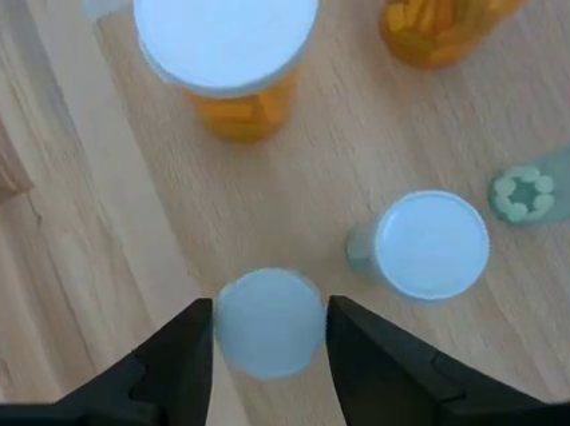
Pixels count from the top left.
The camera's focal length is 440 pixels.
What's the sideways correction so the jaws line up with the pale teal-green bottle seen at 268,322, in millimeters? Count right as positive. -2
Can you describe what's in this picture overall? A wrist camera looks down at a light wooden surface, with two black gripper fingers on either side of a round white lid or cap at the bottom. Around it are another white-capped container, an orange container with a white lid, part of a second orange container, and a greenish tube-like one at the right edge.
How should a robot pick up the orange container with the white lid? Grip it gently around its sides or the rim of its lid, and lift it straight up so that it doesn't tip.
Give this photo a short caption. Gripper above containers on wood
